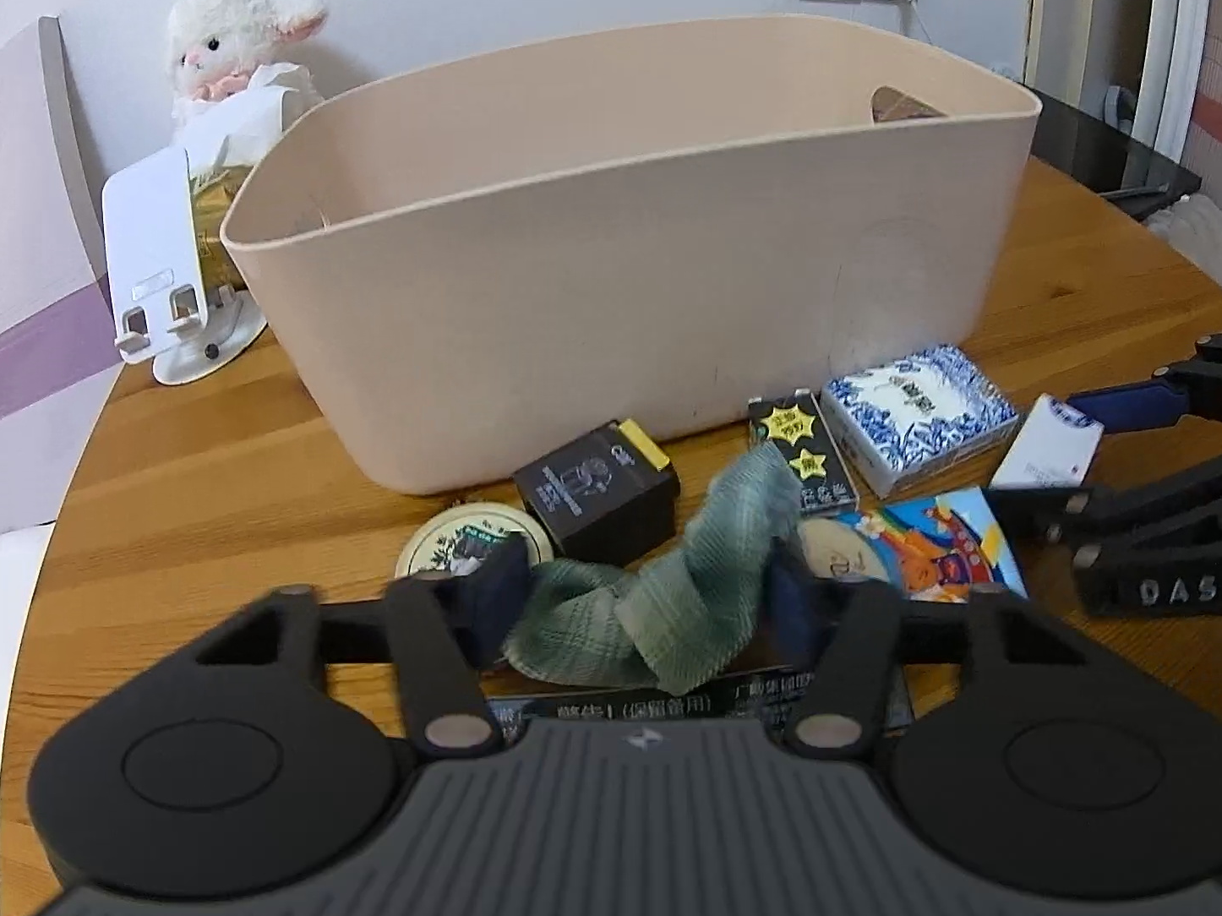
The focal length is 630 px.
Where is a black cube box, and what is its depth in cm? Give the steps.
Position in the image: (594, 497)
Endpoints: (546, 531), (673, 464)
Size in pixels = sqrt((673 - 546)^2 + (531 - 464)^2) = 144 px
True size ≈ 4.3 cm
Distance = focal length * true size / size in pixels = 630 * 4.3 / 144 = 18.8 cm
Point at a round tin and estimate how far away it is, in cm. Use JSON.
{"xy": [467, 539], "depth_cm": 18.8}
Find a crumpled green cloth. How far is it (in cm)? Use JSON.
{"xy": [670, 607], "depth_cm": 12.4}
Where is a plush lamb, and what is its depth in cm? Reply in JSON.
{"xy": [231, 49], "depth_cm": 37.0}
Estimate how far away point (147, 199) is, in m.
0.262
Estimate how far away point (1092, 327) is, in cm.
27.1
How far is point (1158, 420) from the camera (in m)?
0.180
